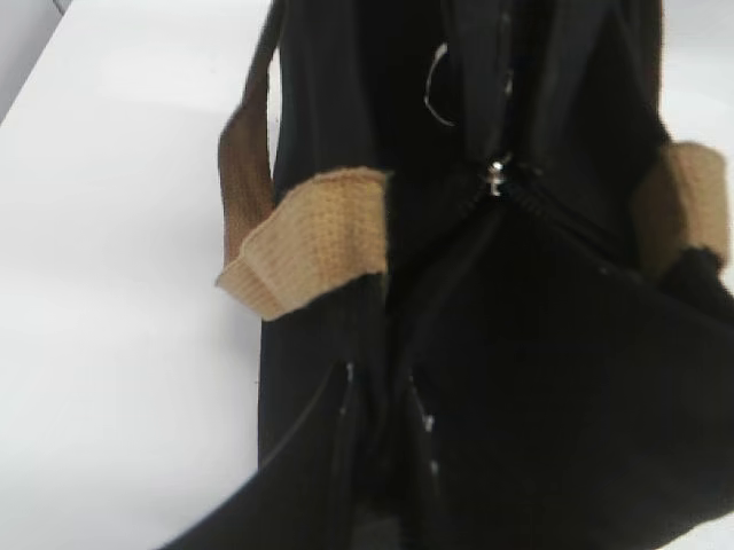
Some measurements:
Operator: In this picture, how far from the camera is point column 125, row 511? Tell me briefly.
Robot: Roughly 22.3 centimeters from the viewpoint.
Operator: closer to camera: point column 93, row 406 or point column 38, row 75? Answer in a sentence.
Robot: It looks like point column 93, row 406 is nearer.
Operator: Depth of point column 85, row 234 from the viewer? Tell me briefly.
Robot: Roughly 27.0 centimeters.
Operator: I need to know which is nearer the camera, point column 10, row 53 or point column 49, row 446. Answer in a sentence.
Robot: The closer one is point column 49, row 446.
